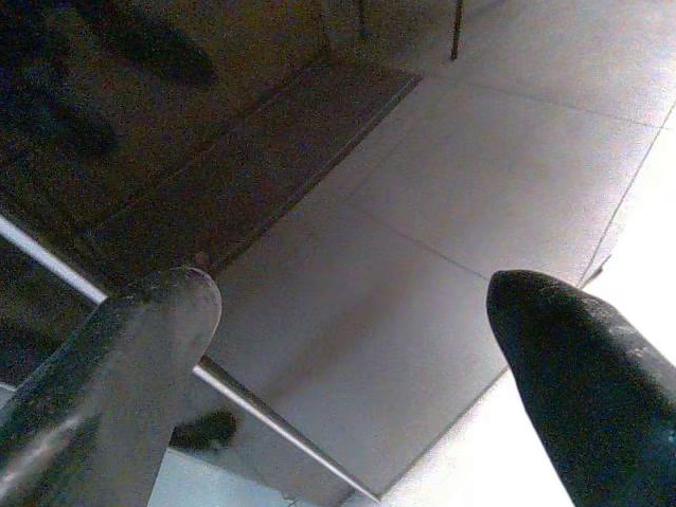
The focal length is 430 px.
Query: Which is closer to the camera if you compare the spot at pixel column 538, row 368 and the spot at pixel column 455, row 474?
Result: the spot at pixel column 538, row 368
Query: Which is closer to the camera if you compare the spot at pixel column 137, row 370 and the spot at pixel column 516, row 483?
Result: the spot at pixel column 137, row 370
Query: Which is closer to the camera if you compare the spot at pixel column 642, row 277 and the spot at pixel column 127, row 312?
Result: the spot at pixel column 127, row 312
Query: In this picture, how far from the camera is the spot at pixel column 105, row 399? A rough figure will do. Don't use digits.
Result: sixty-five millimetres
Query: Between the spot at pixel column 127, row 312 and the spot at pixel column 538, row 368, how far is it? A rough figure will do. Don't use digits.
Result: seventy-two millimetres
Query: Work out how far the spot at pixel column 516, row 483 is from the spot at pixel column 642, row 277. A rough figure will do. Don't use digits.
Result: four hundred fifty-nine millimetres
